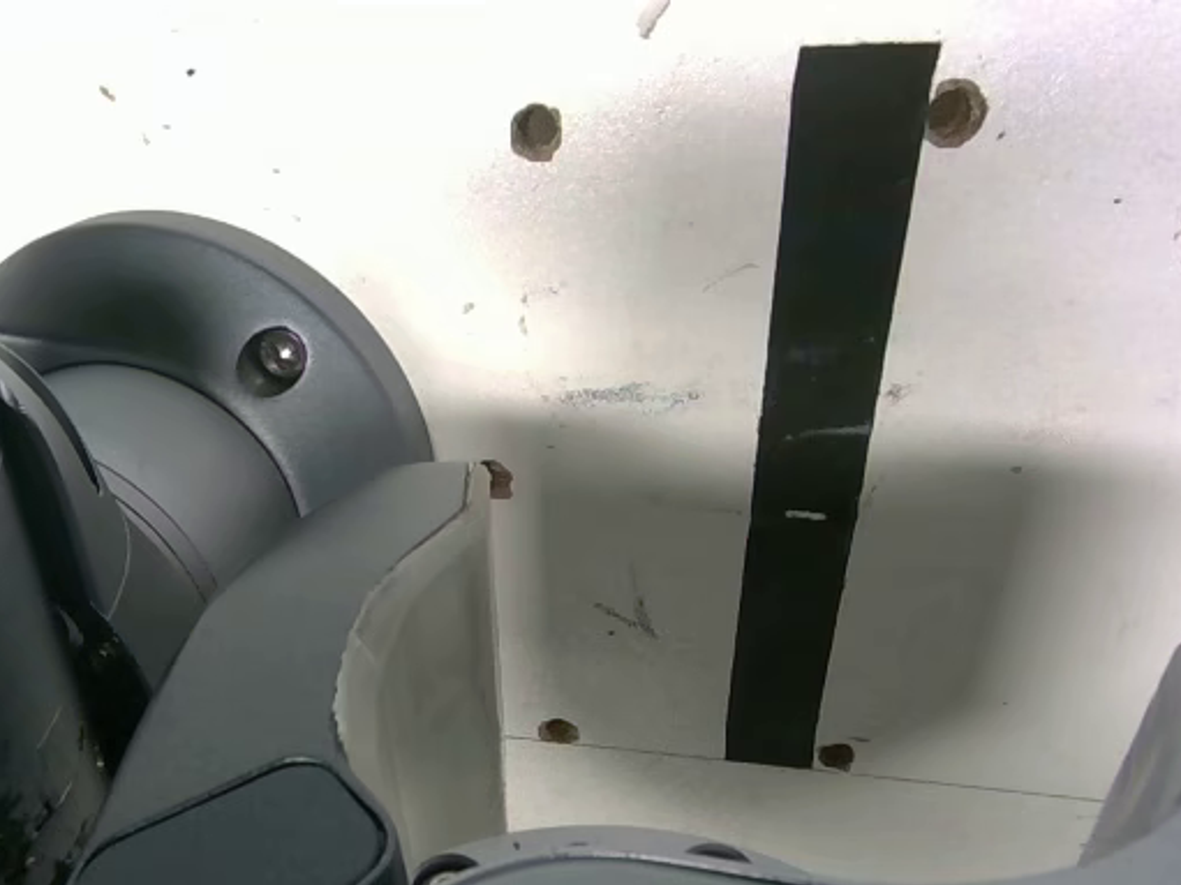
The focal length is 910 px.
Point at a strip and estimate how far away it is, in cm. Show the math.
Pixel: (814, 417)
Opposite edges: (763, 390), (874, 409)
Apparent size = √((874 - 763)² + (409 - 390)²) = 113 px
True size ≈ 2.0 cm
Distance = focal length · true size / apparent size = 910 · 2.0 / 113 = 16.1 cm
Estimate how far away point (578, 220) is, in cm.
15.4
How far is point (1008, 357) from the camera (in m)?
0.153
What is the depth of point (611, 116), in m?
0.145
